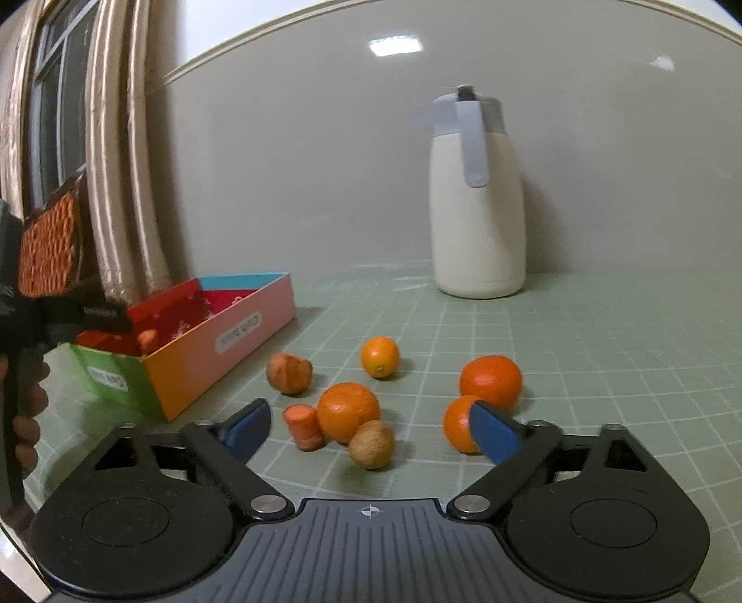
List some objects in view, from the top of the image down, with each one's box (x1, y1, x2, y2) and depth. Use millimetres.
1. beige curtain: [86, 0, 170, 304], 664 mm
2. white thermos jug: [429, 86, 525, 299], 376 mm
3. colorful cardboard box: [70, 273, 296, 421], 275 mm
4. orange carrot piece: [282, 404, 325, 451], 198 mm

